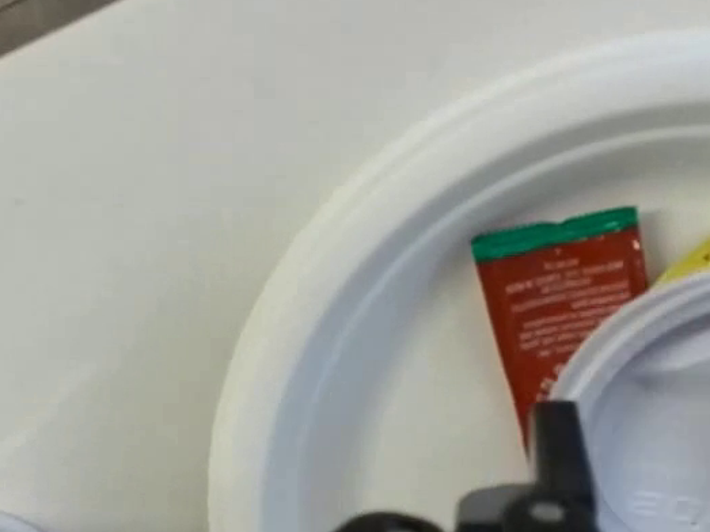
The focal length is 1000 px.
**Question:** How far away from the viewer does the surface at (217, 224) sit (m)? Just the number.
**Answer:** 0.24

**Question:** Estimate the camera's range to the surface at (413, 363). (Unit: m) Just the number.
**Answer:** 0.23

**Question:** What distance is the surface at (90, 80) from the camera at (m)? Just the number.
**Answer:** 0.24

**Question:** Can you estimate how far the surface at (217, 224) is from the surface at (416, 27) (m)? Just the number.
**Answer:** 0.06

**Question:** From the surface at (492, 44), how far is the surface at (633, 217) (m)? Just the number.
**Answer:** 0.05

